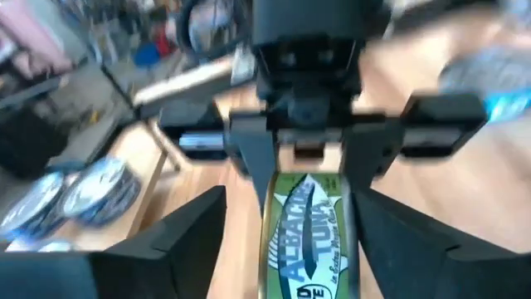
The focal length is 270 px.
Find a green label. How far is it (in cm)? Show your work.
Position in the image: (307, 237)
Edge pixels: (268, 236), (345, 236)
Size in the image = 345 − 268 = 77 px
Physical size ≈ 2.8 cm
Distance = focal length × physical size ÷ size in the image = 270 × 2.8 ÷ 77 = 9.8 cm
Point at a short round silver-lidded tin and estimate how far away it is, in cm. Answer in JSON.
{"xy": [100, 195], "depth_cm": 29.3}
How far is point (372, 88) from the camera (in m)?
0.398
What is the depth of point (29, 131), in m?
2.648
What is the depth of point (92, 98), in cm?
353.0
